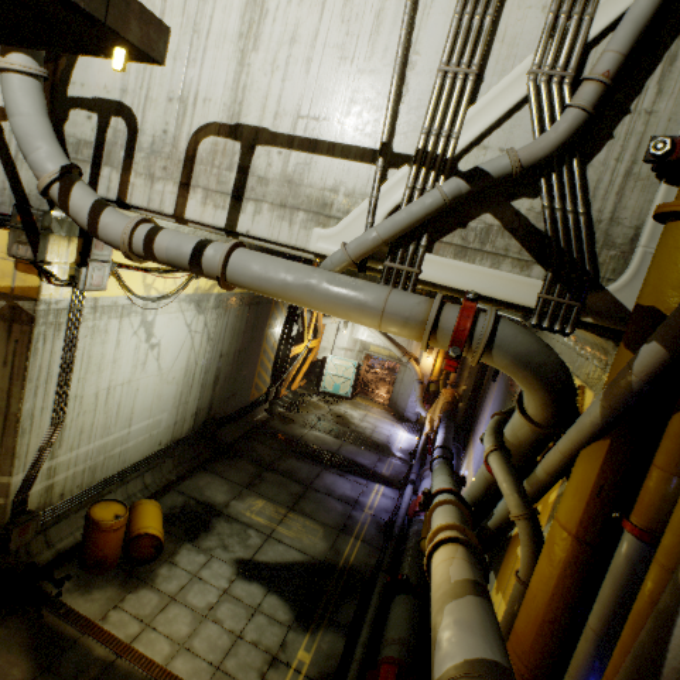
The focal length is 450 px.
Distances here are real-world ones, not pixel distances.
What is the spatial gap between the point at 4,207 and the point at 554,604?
8.85 meters

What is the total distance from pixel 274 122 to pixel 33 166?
3313 millimetres

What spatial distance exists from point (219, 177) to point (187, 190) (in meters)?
0.53

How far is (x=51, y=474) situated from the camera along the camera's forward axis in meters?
8.62

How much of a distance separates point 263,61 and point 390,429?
713 inches

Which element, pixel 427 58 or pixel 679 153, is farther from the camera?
pixel 427 58

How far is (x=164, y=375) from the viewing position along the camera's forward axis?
11349 mm

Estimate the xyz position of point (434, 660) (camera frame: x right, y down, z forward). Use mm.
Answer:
(575, 2000, 2986)

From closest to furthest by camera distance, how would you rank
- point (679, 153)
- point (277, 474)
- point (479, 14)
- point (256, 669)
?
point (679, 153) < point (479, 14) < point (256, 669) < point (277, 474)

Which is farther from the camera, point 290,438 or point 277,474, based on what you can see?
point 290,438

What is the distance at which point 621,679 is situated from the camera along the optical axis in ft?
8.03

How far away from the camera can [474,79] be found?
15.9ft

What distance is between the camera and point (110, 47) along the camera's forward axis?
2523mm

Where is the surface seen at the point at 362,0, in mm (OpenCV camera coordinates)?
(250, -3962, 5156)

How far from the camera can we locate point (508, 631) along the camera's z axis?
17.8ft

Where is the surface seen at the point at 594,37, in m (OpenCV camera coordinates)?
(2.47, -2.98, 4.56)

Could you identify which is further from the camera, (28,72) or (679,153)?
(28,72)

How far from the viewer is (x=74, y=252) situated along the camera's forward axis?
750cm

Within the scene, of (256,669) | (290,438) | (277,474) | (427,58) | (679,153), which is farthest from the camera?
(290,438)

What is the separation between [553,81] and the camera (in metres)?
4.66

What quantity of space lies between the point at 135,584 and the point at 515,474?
7.73 metres

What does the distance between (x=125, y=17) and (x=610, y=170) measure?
4.59 meters

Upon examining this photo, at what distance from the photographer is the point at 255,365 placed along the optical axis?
16.9 meters
